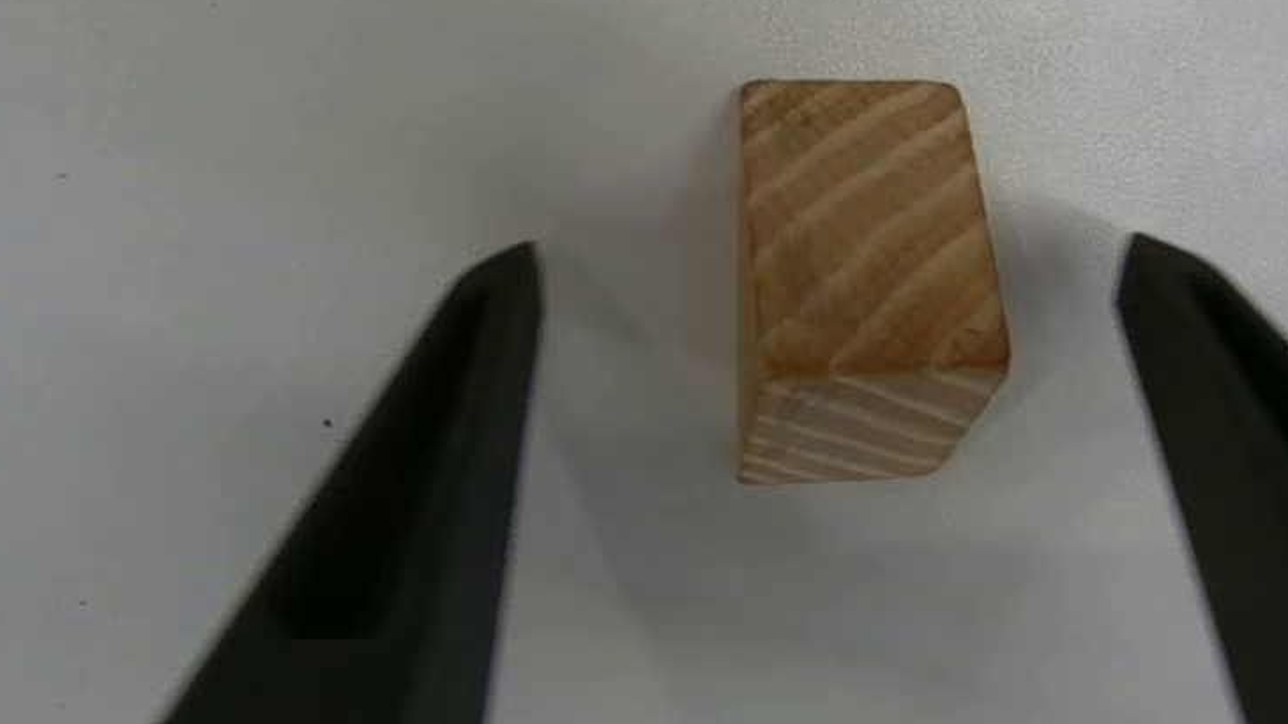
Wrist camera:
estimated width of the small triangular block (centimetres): 2.7
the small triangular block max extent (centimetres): 4.6
